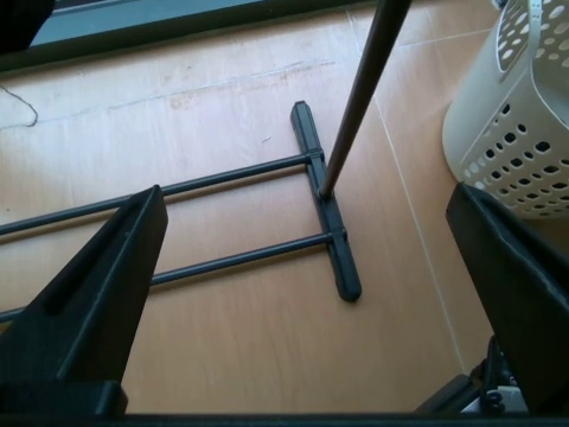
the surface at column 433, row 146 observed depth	80.2 cm
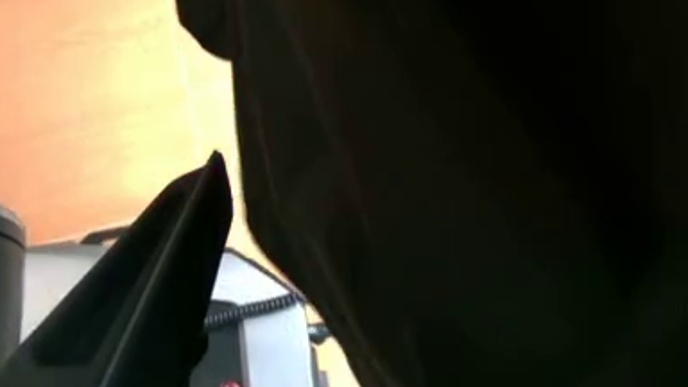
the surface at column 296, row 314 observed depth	93.0 cm
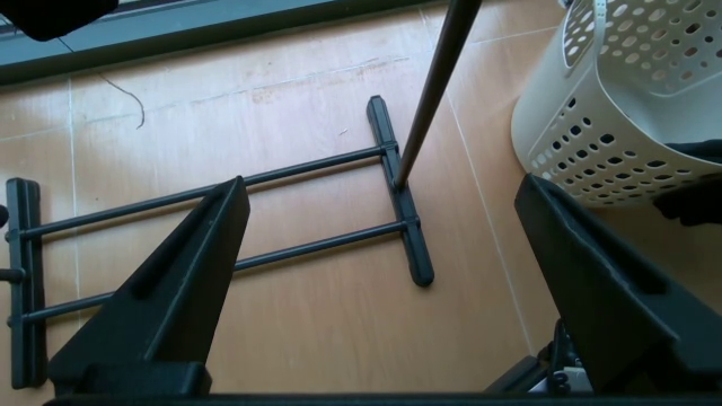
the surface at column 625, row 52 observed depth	74.5 cm
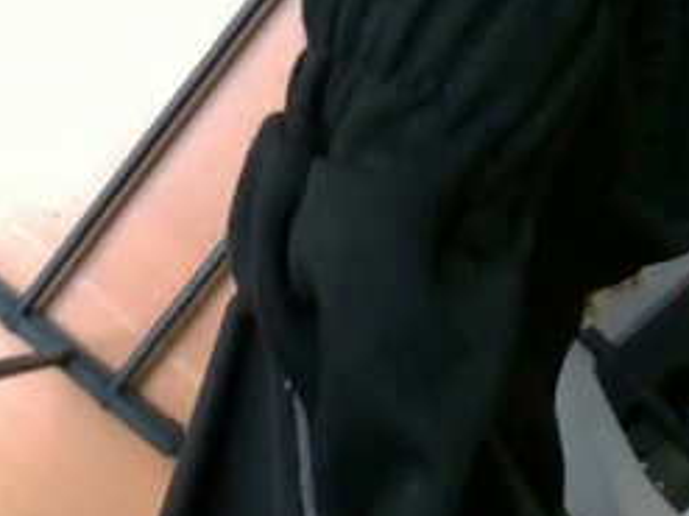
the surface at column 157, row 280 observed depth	122.0 cm
